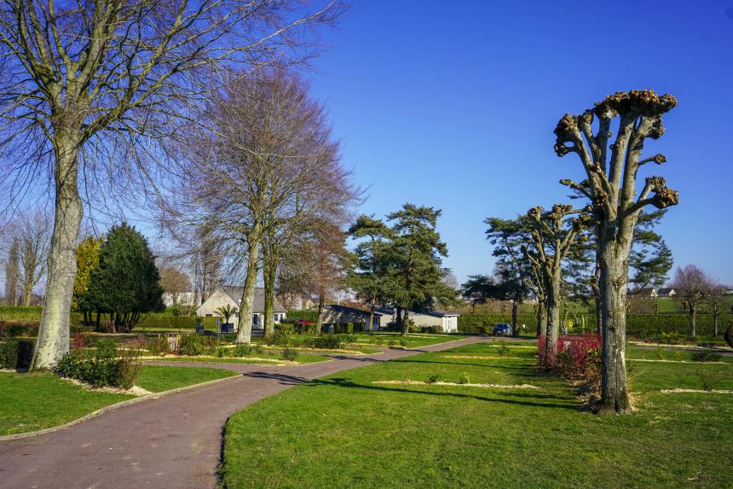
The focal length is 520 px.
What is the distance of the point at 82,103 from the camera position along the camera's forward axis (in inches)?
473

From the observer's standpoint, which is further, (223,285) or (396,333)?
(396,333)

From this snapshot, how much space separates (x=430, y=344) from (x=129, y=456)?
33729 mm

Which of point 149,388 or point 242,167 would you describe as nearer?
point 149,388

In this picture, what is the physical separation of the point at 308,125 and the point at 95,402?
801 inches

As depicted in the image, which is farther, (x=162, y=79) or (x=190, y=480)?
(x=162, y=79)

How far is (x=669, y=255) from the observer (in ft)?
150

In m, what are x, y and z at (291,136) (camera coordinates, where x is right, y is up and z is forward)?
(-3.58, 5.20, 24.95)

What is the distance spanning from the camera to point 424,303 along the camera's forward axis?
54.8 metres

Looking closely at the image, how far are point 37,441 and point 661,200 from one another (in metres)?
11.2

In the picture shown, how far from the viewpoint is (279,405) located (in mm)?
10820

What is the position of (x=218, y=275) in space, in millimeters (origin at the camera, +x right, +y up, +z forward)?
(-7251, -1505, 25484)

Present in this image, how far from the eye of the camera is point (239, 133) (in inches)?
623

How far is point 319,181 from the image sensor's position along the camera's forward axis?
83.8ft

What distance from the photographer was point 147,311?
42.4m

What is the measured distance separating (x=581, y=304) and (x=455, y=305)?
1271cm

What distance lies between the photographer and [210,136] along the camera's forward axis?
1266cm

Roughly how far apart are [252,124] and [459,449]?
9.38 meters

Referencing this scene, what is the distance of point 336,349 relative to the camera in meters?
28.5

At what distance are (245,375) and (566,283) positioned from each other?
39836 mm

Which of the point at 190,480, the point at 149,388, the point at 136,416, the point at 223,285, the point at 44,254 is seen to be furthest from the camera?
the point at 44,254

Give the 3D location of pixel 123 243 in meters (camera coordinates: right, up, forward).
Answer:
(-19.28, 0.07, 41.19)

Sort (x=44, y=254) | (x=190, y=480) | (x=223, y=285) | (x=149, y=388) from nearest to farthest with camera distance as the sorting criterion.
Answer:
1. (x=190, y=480)
2. (x=149, y=388)
3. (x=223, y=285)
4. (x=44, y=254)
